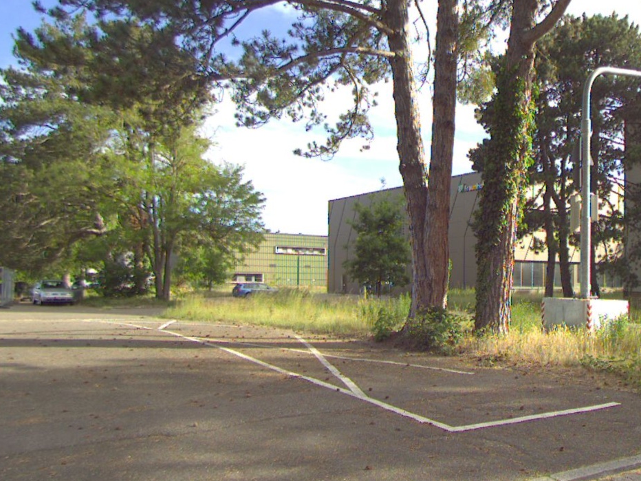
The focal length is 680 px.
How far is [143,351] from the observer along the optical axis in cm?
1146

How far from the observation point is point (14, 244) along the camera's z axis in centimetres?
4429

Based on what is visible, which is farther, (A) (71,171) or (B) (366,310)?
(A) (71,171)

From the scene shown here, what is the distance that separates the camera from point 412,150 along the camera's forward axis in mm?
13803

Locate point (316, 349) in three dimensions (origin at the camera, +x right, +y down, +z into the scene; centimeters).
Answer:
(-5, 188, 1209)

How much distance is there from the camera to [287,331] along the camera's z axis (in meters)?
15.7

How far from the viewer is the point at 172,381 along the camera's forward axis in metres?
9.05

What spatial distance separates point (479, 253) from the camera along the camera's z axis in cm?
1341

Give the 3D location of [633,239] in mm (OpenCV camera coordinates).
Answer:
(16574, -70, 34167)

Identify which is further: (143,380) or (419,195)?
(419,195)

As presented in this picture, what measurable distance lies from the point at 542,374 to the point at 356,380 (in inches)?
107

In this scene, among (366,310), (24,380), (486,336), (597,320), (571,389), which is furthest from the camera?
(366,310)

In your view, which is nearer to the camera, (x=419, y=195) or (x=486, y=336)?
(x=486, y=336)

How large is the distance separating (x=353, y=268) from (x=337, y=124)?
24518 millimetres

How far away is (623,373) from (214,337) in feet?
26.0

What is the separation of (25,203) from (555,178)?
1334 inches

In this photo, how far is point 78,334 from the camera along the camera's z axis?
13853 millimetres

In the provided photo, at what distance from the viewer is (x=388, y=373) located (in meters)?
9.50

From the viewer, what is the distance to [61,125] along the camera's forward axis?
45.0m

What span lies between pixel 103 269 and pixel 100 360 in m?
31.9

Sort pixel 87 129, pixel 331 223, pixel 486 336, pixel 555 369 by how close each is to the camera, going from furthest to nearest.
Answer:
pixel 331 223 → pixel 87 129 → pixel 486 336 → pixel 555 369

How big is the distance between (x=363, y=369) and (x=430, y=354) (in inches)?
78.3

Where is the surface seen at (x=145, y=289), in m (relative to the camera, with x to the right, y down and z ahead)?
(-11.94, 3.31, 48.77)
